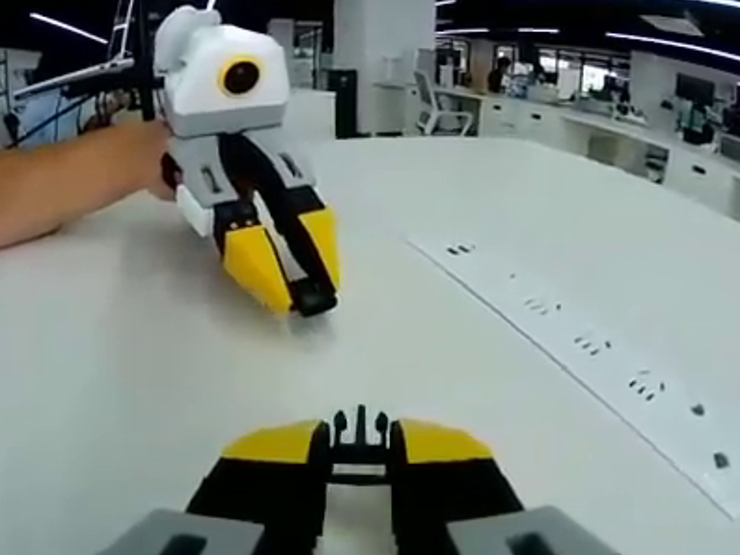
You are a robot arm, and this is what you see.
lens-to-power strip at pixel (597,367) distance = 177 mm
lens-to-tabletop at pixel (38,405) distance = 130 mm
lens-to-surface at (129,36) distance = 584 mm
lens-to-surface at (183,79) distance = 196 mm
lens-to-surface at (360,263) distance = 269 mm
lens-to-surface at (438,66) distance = 3614 mm
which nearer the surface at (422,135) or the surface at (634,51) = the surface at (422,135)
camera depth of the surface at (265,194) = 240 mm
